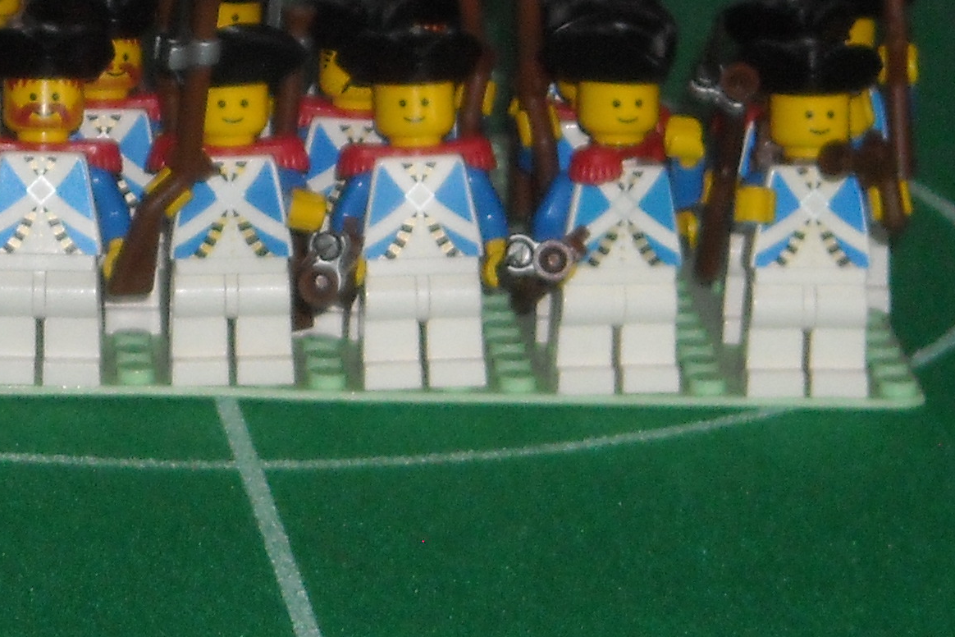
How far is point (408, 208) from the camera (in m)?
0.948
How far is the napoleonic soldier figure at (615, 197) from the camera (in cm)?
95.8
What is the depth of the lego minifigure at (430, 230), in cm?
95.6
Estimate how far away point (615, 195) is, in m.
0.949
